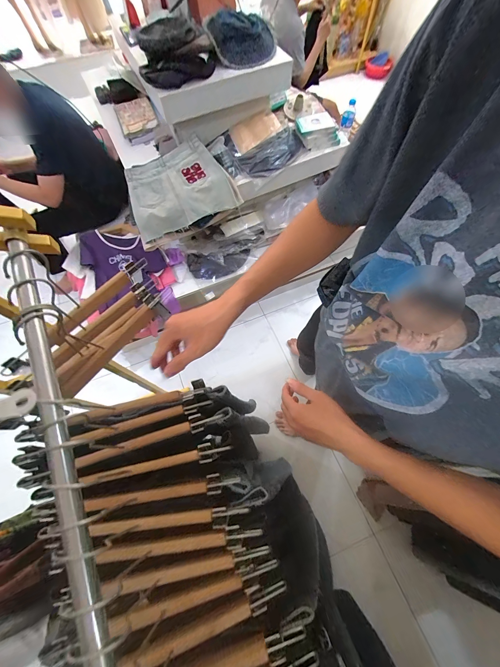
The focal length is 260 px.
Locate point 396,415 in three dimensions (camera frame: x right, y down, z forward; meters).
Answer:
(0.219, 0.122, 0.390)

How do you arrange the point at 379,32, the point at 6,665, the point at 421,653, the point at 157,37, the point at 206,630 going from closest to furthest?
the point at 206,630, the point at 6,665, the point at 157,37, the point at 421,653, the point at 379,32

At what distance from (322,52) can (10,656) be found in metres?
2.34

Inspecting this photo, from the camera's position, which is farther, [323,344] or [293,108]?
[293,108]

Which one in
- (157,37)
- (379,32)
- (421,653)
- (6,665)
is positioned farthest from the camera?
(379,32)

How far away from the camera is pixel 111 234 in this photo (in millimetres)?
1309

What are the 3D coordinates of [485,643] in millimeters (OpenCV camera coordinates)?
(887, 1168, 983)

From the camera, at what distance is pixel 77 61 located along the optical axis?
162.5 centimetres

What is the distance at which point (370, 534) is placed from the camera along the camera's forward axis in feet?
3.69

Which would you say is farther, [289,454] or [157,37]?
[289,454]

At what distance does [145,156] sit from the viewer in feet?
4.30

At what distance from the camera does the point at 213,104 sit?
994 millimetres

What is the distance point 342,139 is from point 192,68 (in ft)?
2.27

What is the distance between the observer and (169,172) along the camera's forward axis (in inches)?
42.79

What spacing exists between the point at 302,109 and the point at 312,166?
0.746 ft

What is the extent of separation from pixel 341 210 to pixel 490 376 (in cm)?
25.4

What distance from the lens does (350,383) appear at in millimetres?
478

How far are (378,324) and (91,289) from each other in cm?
129.3

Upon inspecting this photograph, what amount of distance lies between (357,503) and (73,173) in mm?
2023

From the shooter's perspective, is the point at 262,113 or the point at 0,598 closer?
the point at 0,598

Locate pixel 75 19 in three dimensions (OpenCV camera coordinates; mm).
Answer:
(-961, -1728, 1434)

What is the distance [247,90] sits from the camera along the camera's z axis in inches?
40.05

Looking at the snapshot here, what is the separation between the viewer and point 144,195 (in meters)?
1.09
